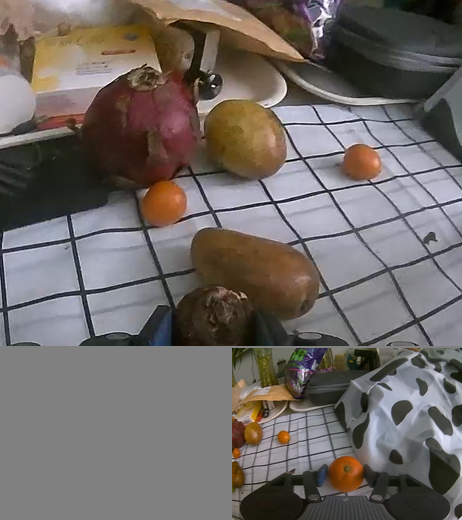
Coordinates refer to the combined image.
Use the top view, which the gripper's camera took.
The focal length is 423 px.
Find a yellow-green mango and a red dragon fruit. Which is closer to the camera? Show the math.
Yellow-green mango: pixel (245, 139), depth ≈ 27.9 cm
Red dragon fruit: pixel (142, 127), depth ≈ 24.0 cm
Depths: 24.0 < 27.9
Answer: red dragon fruit
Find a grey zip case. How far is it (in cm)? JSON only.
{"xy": [400, 53], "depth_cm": 36.2}
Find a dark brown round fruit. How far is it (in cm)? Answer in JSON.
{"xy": [216, 325], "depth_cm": 14.1}
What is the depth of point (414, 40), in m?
0.37
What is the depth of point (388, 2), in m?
0.52
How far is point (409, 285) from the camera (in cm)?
26.0
